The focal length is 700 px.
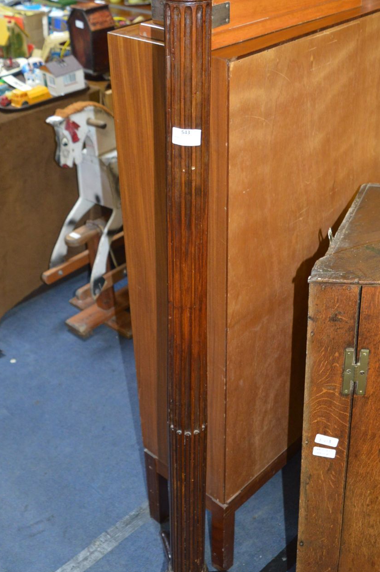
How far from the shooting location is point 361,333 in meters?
1.29

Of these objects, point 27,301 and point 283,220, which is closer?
point 283,220

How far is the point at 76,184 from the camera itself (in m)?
3.12

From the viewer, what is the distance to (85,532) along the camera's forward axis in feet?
6.76

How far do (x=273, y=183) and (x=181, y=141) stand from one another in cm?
41

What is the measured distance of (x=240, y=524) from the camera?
6.89 feet

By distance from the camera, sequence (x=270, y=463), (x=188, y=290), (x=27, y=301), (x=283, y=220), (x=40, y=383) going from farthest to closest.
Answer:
(x=27, y=301), (x=40, y=383), (x=270, y=463), (x=283, y=220), (x=188, y=290)

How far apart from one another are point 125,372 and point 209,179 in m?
1.49

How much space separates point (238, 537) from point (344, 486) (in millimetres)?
711

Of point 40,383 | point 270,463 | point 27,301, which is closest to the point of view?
point 270,463

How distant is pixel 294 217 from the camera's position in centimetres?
165

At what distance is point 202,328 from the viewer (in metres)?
1.34

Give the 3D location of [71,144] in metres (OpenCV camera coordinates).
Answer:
(-0.44, -0.52, 2.59)

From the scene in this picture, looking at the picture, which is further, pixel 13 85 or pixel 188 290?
pixel 13 85

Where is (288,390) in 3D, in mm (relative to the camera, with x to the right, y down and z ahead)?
(275, 292, 1951)

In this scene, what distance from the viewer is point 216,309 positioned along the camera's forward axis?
1567 millimetres

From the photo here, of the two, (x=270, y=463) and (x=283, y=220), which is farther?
(x=270, y=463)

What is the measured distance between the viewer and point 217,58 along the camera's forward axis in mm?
1298

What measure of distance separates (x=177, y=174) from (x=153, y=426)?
934 millimetres

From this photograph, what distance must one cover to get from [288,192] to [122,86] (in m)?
0.43

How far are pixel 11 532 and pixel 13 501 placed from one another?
0.41 feet

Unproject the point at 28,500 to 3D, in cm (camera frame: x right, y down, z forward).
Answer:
(-51, 67, 216)

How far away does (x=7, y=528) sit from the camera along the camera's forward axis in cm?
207
